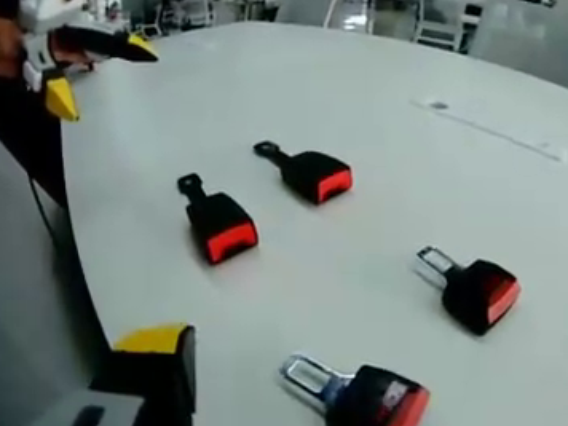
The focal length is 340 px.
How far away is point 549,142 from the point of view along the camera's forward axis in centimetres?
43.0

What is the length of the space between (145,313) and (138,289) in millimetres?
28

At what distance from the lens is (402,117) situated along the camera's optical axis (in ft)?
1.702

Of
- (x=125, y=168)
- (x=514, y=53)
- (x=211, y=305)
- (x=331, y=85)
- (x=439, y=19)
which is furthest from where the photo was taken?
(x=439, y=19)

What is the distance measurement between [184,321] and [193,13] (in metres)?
6.149

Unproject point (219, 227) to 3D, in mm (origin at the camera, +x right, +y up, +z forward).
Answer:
(-54, -12, 279)

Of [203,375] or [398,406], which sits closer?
[398,406]

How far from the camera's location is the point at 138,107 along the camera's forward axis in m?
0.641

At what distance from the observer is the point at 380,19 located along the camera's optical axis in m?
5.051

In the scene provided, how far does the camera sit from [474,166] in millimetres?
383

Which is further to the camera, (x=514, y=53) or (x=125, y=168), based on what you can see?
(x=514, y=53)

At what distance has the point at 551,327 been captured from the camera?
0.621 ft

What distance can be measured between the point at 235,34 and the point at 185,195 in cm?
130.5

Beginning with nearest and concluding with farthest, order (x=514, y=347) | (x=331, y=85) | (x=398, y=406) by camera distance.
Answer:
(x=398, y=406)
(x=514, y=347)
(x=331, y=85)

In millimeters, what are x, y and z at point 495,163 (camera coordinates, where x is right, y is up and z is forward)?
(284, 65, 388)

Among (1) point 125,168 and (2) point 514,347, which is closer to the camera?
(2) point 514,347

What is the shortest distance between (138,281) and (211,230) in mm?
85

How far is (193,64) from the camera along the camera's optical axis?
918 millimetres

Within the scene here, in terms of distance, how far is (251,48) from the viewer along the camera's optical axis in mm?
1058

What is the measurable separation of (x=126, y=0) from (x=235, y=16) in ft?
7.388

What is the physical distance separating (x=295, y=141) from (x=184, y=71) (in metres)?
0.589

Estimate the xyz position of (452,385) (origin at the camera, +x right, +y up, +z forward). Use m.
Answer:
(0.100, -0.115, 0.177)

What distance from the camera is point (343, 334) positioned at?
8.80 inches
